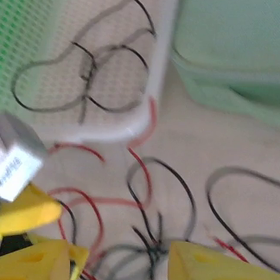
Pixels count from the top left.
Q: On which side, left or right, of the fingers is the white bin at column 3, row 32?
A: left
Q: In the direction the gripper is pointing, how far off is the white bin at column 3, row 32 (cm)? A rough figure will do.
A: 39
